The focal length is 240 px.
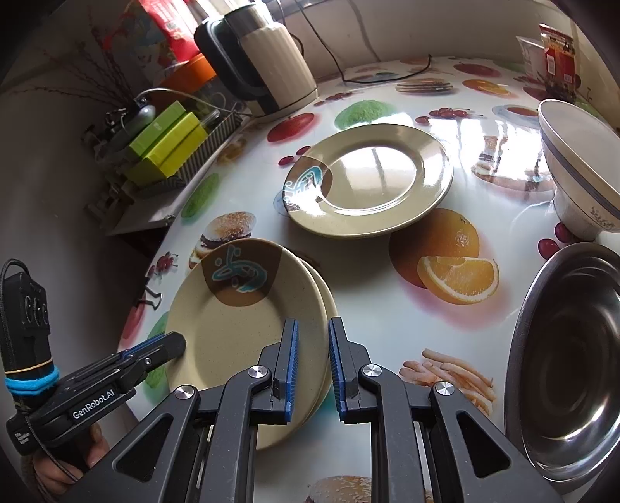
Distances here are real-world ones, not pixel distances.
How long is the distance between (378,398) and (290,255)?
0.330 feet

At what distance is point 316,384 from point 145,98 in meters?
0.652

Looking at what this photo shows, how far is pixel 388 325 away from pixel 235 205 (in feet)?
0.729

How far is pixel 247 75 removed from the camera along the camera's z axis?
29.5 cm

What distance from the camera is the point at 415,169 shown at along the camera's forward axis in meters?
0.174

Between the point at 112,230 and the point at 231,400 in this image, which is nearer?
the point at 231,400

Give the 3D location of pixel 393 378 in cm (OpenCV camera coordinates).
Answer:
(2.9, 4.0, 7.2)

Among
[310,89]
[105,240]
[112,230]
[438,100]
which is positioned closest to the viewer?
[438,100]

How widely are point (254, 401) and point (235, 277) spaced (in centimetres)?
12.1

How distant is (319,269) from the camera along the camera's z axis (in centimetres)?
17.5

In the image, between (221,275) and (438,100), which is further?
(438,100)

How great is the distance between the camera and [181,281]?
249 mm

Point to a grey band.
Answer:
(581,179)

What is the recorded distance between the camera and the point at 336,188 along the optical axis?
19.9cm

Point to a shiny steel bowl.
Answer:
(566,372)

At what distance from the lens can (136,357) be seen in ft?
0.398

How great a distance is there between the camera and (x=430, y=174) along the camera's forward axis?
160 mm

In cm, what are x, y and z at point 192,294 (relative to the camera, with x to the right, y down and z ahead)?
(-10.0, 2.7, 18.3)

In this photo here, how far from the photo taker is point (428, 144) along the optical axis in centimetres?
17.0
